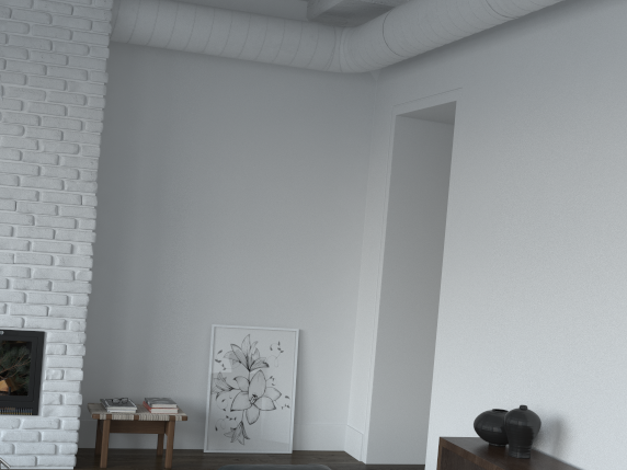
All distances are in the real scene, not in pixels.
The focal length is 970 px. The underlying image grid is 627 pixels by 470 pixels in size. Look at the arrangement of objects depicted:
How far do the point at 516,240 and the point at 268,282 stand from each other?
2.35 m

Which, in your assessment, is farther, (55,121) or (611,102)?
(55,121)

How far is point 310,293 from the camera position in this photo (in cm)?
703

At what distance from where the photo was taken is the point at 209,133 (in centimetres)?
678

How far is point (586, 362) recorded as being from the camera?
4371 millimetres

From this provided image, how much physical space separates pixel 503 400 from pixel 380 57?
2.33 m

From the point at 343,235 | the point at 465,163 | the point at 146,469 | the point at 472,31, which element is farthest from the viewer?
the point at 343,235

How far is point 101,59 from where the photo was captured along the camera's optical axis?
5.97 m

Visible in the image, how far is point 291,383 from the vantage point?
6937 mm

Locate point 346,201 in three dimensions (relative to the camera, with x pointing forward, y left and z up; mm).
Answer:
(7100, -244, 247)

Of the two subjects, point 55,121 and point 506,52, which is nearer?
point 506,52

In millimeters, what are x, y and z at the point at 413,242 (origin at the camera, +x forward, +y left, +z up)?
(6838, -706, -55)

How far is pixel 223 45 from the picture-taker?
634 cm

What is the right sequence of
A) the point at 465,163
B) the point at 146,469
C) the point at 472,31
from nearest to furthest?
the point at 472,31
the point at 465,163
the point at 146,469

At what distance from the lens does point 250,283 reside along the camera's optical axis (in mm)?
6891

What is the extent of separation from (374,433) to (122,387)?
5.82ft

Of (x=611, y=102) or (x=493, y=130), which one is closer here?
(x=611, y=102)

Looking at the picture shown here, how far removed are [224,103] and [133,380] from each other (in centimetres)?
202

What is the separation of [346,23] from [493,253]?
244cm

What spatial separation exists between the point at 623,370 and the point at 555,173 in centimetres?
109

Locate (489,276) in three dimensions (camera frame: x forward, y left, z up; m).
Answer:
(5.30, -0.96, -0.23)

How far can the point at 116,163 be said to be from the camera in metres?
6.58

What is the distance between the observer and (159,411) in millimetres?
6235
